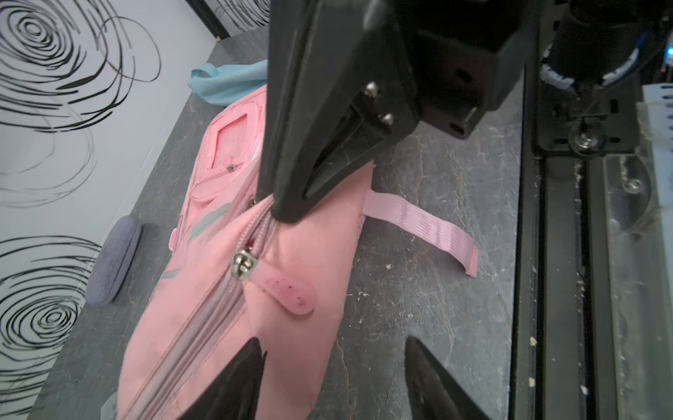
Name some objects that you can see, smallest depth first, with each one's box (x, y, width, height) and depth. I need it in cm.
pink backpack: [117, 86, 360, 334]; 10.2 cm
light blue cloth: [188, 60, 79, 46]; 46.0 cm

